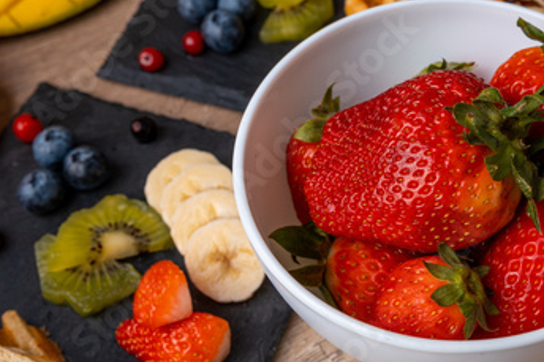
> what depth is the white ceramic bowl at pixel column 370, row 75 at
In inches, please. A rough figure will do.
~15 inches
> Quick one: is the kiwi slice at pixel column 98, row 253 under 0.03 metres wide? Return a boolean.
False
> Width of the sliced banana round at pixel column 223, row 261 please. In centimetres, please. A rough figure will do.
~3 centimetres
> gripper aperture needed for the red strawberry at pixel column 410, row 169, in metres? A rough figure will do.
~0.05 metres
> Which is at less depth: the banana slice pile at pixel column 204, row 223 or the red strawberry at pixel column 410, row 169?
The red strawberry
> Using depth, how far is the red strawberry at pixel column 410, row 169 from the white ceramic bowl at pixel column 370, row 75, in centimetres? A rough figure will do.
~7 centimetres
